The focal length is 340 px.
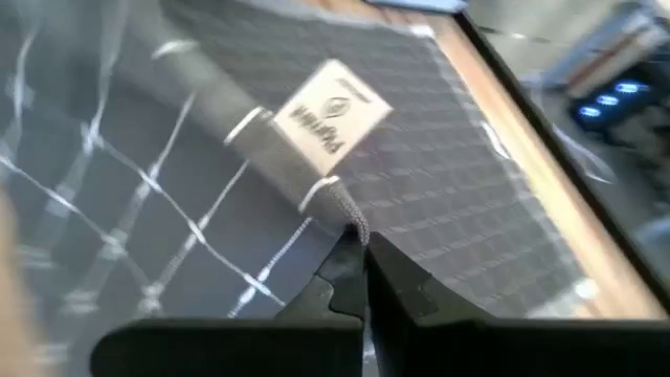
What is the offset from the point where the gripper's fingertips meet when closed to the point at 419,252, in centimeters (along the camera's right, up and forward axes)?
(7.1, -4.1, 21.1)

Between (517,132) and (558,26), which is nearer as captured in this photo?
(517,132)

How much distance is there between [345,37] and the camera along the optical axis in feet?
1.49

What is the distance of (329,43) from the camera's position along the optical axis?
42.9cm

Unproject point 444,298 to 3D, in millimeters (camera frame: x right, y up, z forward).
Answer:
(20, -20, 62)

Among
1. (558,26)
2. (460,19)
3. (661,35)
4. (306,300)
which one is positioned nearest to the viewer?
(306,300)

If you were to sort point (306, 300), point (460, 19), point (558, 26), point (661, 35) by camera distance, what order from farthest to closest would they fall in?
point (558, 26), point (661, 35), point (460, 19), point (306, 300)

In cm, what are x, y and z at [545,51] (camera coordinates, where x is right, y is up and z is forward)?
(181.7, 117.4, 286.6)

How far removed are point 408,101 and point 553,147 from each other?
28.9cm

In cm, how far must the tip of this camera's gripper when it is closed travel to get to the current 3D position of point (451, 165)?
33.7

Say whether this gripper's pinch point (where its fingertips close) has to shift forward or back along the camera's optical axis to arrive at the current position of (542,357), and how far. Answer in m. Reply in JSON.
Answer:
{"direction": "back", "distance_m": 0.074}

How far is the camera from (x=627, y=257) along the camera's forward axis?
1.611ft

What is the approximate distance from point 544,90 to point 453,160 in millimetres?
2716

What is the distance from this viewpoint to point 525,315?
0.34m

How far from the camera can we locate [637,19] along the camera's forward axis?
2081mm

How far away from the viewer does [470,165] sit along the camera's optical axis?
433 mm

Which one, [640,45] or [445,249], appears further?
[640,45]

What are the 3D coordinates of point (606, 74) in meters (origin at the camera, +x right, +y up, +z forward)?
(1.987, 0.832, 2.436)

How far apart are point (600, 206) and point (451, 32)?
38.6 centimetres

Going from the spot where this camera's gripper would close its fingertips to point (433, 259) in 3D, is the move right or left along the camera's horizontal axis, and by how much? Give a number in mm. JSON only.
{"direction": "right", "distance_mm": 86}

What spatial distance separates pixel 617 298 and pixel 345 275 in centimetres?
52.6

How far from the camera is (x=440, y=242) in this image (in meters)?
0.34

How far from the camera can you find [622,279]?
460 millimetres

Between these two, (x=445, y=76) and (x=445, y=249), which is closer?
(x=445, y=249)

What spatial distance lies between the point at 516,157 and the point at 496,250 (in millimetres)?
194

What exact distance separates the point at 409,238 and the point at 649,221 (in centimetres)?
274.4

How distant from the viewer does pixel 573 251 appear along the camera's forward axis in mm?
439
